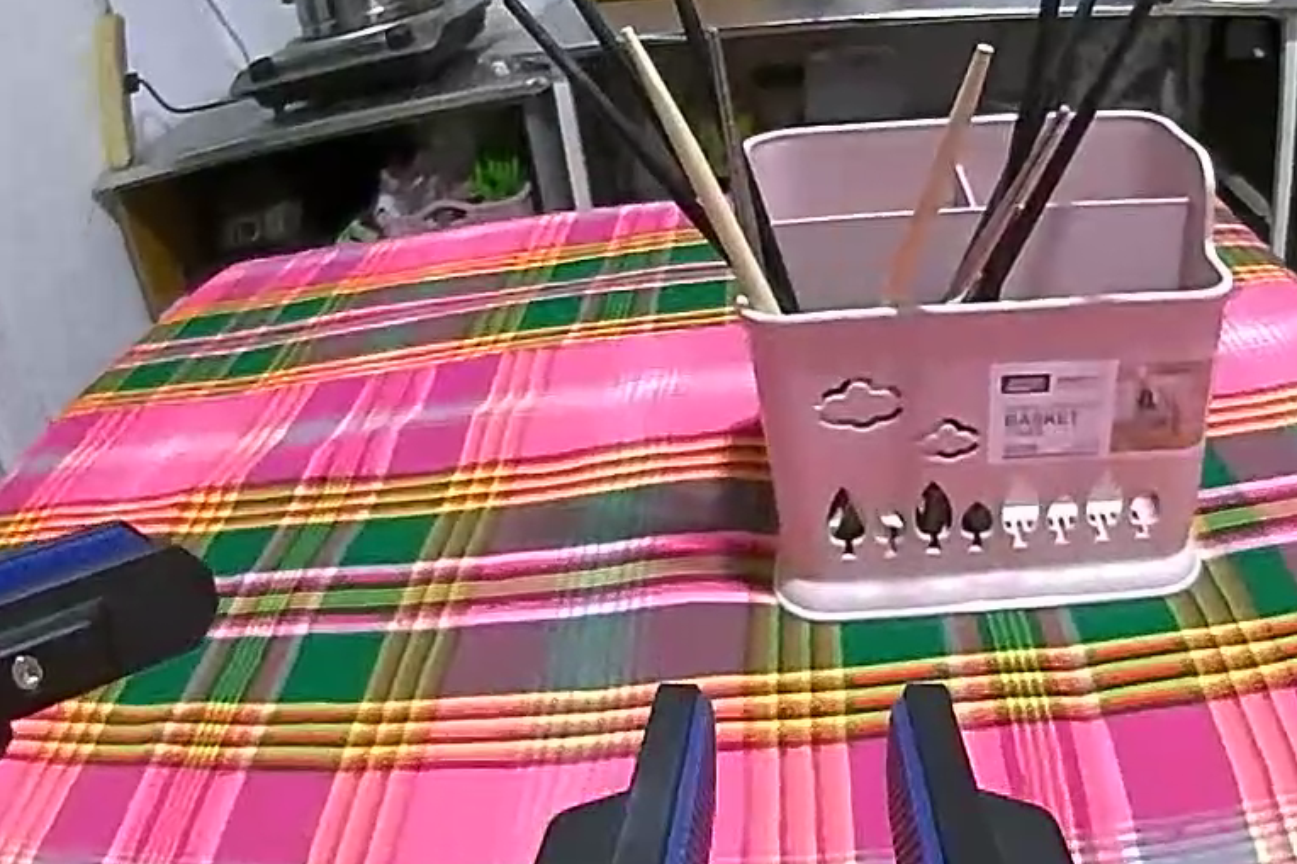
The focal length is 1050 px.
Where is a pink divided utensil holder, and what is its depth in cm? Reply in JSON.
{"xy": [1010, 448], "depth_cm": 31.5}
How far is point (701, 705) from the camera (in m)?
0.12
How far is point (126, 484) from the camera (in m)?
0.47
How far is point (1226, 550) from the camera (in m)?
0.35
